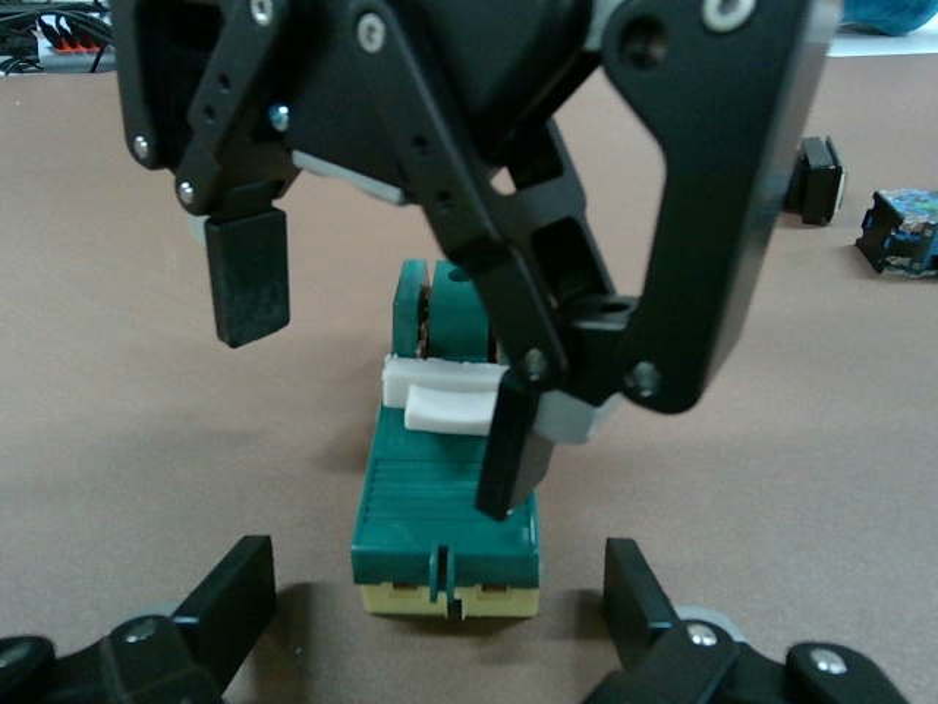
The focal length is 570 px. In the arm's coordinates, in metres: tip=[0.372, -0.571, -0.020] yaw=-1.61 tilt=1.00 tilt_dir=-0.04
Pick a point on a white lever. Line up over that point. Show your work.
White lever: at (446, 398)
Going straight down, the gripper lands at: (437, 573)
Error right in the picture ≈ 0.004 m
Error up in the picture ≈ 0.016 m
Picture right, in the arm's axes = (cos(yaw), sin(yaw)) = (cos(-1.61), sin(-1.61)) = (-0.039, -0.999)
Picture up, in the arm's axes = (-sin(yaw), cos(yaw)) = (0.999, -0.039)
Move = error right × picture right + error up × picture up = 0.004 × (-0.039, -0.999) + 0.016 × (0.999, -0.039) = (0.016, -0.005) m
Goal = tip + move = (0.372, -0.571) + (0.016, -0.005) = (0.388, -0.576) m
Distance to move = √(0.016² + (-0.005)²) = 0.017 m
Lined up before moving (within 0.02 m)? 0.017 < 0.02, so yes
